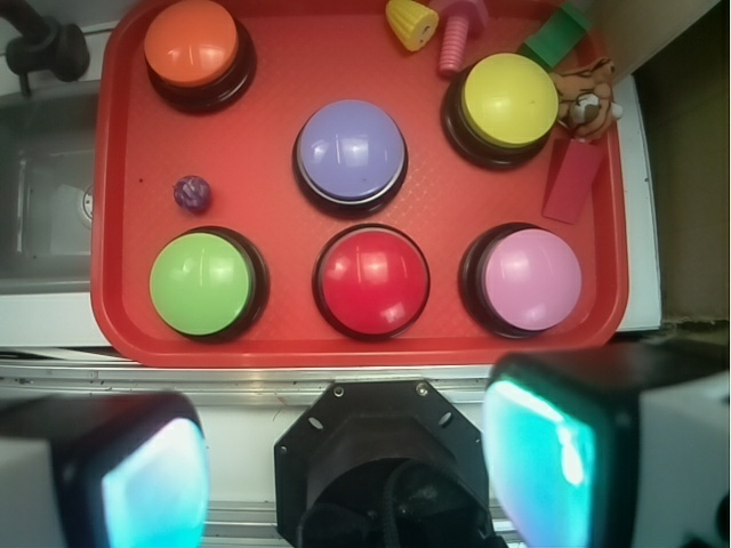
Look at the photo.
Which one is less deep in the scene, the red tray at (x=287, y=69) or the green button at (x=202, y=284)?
green button

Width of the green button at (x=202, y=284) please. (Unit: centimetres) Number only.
6.9

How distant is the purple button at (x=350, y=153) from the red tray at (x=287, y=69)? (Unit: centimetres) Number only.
10.3

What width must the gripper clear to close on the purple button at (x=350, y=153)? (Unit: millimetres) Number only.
75

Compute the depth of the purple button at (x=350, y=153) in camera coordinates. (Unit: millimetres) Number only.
257

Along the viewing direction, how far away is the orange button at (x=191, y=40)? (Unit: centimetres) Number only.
25.8

